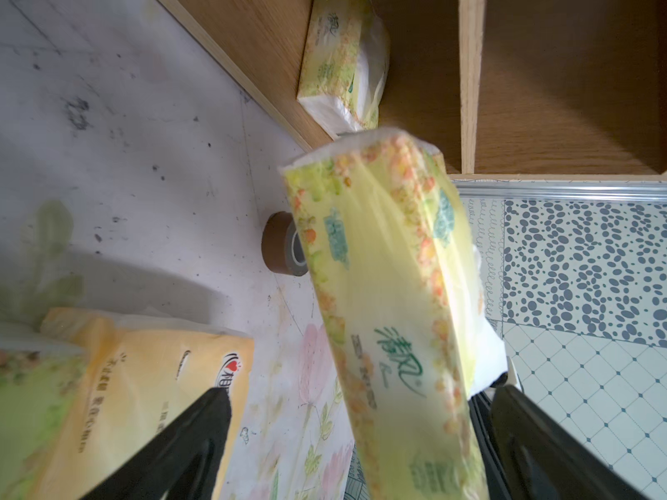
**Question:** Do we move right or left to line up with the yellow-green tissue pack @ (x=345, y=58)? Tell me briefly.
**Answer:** For the yellow-green tissue pack @ (x=345, y=58), it's left.

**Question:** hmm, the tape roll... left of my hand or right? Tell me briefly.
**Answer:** Left, as far as I can tell.

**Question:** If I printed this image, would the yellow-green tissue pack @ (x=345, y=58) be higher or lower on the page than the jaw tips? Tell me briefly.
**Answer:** The yellow-green tissue pack @ (x=345, y=58) is higher in the image.

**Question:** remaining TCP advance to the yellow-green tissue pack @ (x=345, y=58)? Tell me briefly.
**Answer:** Approximately 0.214m.

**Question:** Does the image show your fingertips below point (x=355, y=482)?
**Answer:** No.

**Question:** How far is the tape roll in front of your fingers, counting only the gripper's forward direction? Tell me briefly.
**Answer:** 0.157m in the pointing direction.

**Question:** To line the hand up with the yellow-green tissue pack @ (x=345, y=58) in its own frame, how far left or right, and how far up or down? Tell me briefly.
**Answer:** It's 0.013m to the left and 0.112m up.

